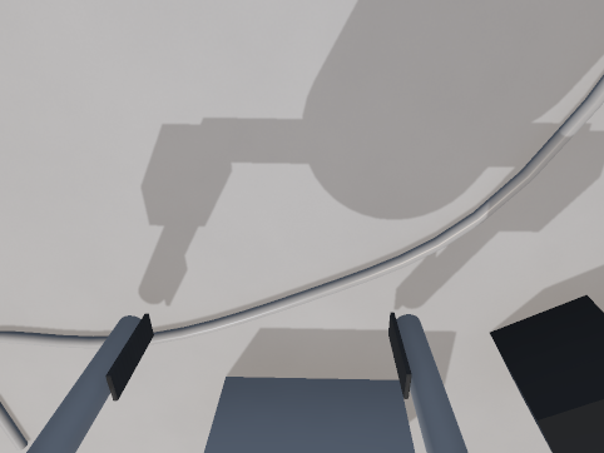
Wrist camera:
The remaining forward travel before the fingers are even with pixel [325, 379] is 0.010m.
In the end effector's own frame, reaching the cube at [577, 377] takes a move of 0.115m right, 0.004m down and 0.026m back.
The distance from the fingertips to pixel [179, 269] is 0.045m.
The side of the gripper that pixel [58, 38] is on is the left.
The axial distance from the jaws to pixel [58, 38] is 0.009m.
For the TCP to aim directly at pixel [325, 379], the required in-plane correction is 0.023m right and 0.044m down.
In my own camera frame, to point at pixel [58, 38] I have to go up.
